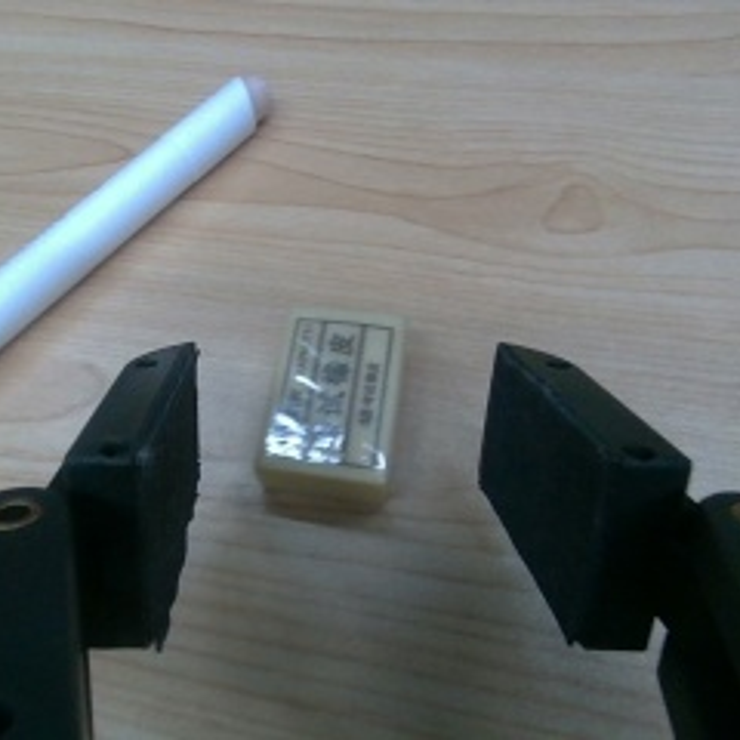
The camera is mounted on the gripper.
how big is the cream eraser lengthwise -> 3.3 centimetres
Camera-to-cream eraser range? -> 11.0 centimetres
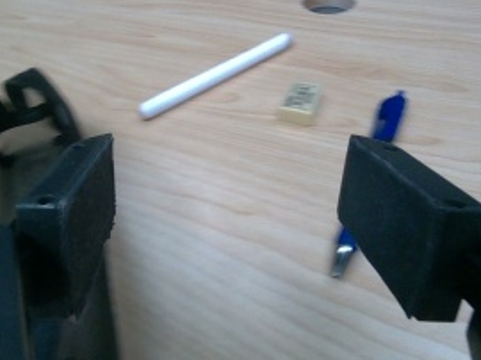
Camera-to-blue pen at (394, 104) range? -> 25.2 centimetres
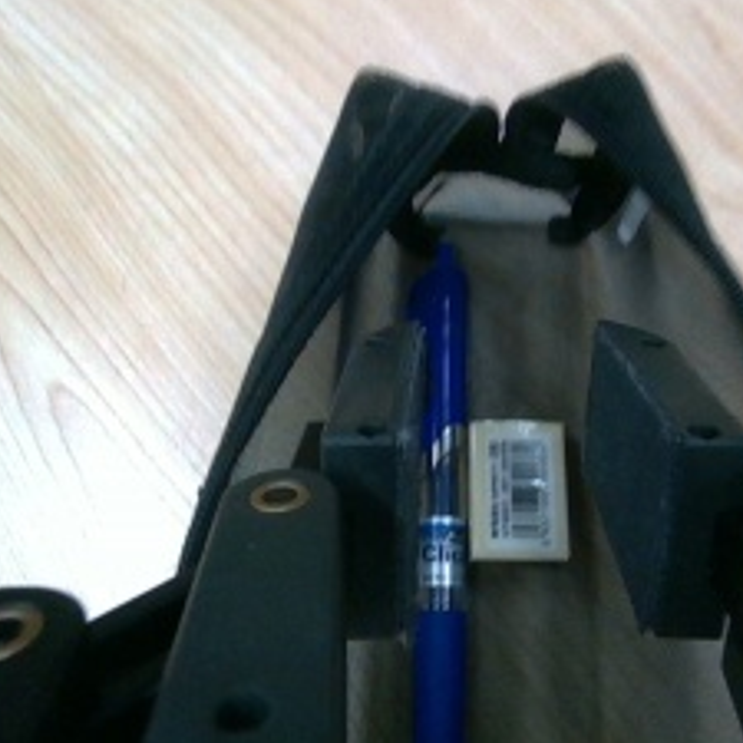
Camera-to-blue pen range? -> 18.8 centimetres
